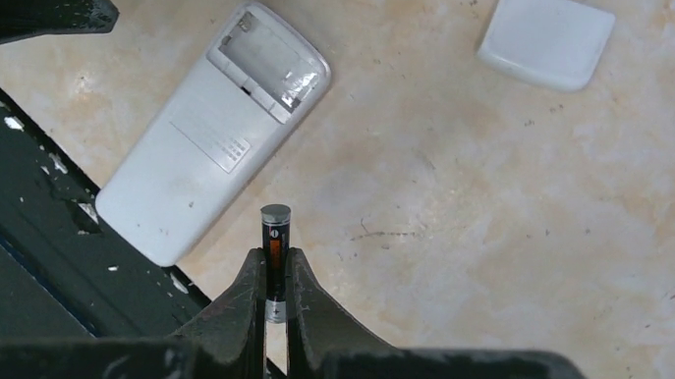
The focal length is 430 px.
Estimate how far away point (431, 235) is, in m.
0.215
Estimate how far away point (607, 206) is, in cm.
20.1
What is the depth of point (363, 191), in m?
0.214
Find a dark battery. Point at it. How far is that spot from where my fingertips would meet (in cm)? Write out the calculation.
Where the fingertips would meet: at (279, 257), depth ≈ 14.9 cm
Dark battery: at (274, 212), depth ≈ 13.8 cm
Ahead = object depth − fingertip depth = 13.8 − 14.9 = -1.1 cm
Right of the fingertips ≈ -0.1 cm
Down from the fingertips ≈ -1.6 cm
Distance = √(ahead² + right² + down²) = √((-1.1)² + (-0.1)² + (-1.6)²) = 1.9 cm
